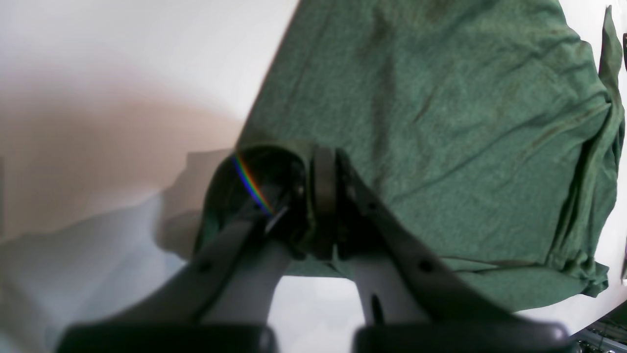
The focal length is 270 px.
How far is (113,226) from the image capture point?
129 mm

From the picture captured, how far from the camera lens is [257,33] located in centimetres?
14.6

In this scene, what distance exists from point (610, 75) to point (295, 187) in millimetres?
586

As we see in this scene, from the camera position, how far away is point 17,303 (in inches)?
4.53

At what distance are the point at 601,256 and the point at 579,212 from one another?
23.0cm

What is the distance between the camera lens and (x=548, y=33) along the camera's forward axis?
29.6 centimetres

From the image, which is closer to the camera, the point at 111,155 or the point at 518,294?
the point at 111,155

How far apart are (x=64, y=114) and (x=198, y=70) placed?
6.0cm

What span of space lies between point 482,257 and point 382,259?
10.77 inches

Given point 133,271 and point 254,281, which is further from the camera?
point 133,271

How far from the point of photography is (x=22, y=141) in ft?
0.35

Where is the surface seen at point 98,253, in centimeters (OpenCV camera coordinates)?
(-10.7, 3.6, 12.7)

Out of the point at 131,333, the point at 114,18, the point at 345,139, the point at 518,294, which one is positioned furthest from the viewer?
the point at 518,294

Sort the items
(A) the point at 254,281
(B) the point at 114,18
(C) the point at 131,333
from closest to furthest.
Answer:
(C) the point at 131,333 < (A) the point at 254,281 < (B) the point at 114,18

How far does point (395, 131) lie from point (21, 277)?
226 mm

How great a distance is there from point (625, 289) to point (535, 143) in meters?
0.69

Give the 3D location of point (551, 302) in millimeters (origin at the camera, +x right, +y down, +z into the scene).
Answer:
(316, 167, 356)

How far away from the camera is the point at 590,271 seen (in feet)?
1.38

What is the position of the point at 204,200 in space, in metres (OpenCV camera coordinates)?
(-0.062, 0.012, 0.145)

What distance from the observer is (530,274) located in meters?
0.32

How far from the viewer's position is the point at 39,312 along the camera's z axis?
119 millimetres

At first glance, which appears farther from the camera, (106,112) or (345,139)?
(345,139)

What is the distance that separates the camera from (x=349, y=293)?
8.31 inches
